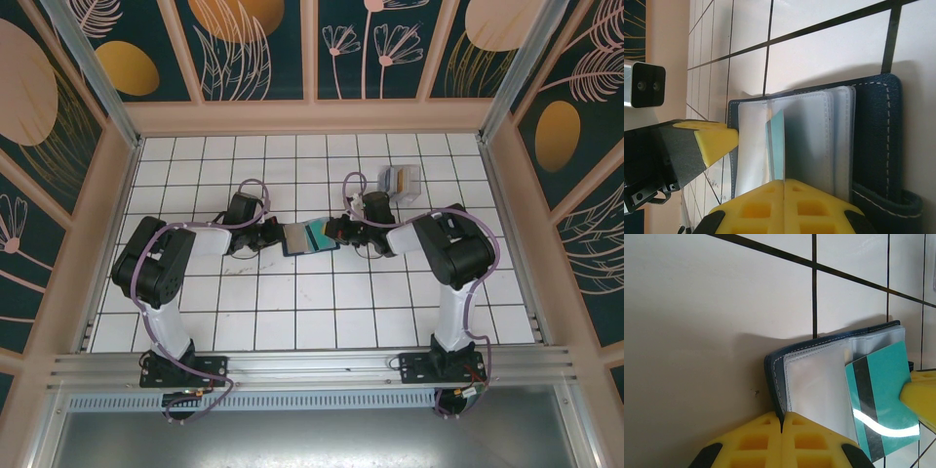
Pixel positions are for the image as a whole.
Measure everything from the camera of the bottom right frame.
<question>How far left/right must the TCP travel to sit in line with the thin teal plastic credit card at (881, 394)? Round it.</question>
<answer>right 7 centimetres</answer>
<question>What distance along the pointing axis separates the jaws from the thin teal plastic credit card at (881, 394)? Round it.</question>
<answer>4 centimetres</answer>
